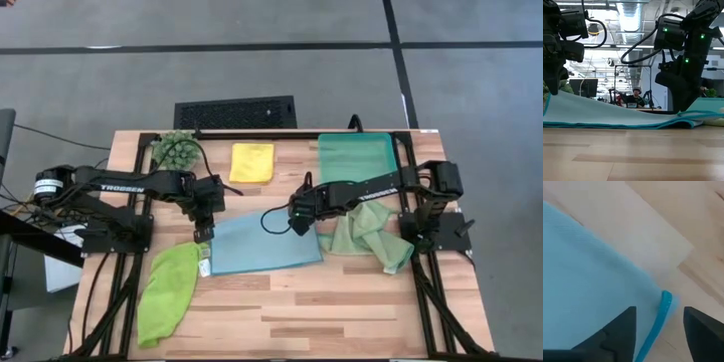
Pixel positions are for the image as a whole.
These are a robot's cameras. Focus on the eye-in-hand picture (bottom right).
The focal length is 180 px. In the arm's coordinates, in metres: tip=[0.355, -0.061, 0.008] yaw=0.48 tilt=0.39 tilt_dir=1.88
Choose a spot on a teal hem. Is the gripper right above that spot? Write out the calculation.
Teal hem: pixel (665, 304)
Where the gripper would land: (655, 308)
Offset right in the picture ≈ 0.007 m
Offset up in the picture ≈ 0.003 m
Picture right, in the arm's axes = (cos(yaw), sin(yaw)) = (cos(0.48), sin(0.48)) = (0.887, 0.462)
Picture up, in the arm's axes = (-sin(yaw), cos(yaw)) = (-0.462, 0.887)
Move = offset right × picture right + offset up × picture up = 0.007 × (0.887, 0.462) + 0.003 × (-0.462, 0.887) = (0.005, 0.006) m
Goal = tip + move = (0.355, -0.061) + (0.005, 0.006) = (0.360, -0.055) m
Length of the move = √(0.005² + 0.006²) = 0.008 m
Lined up (within 0.02 m)? 0.008 < 0.02, so yes
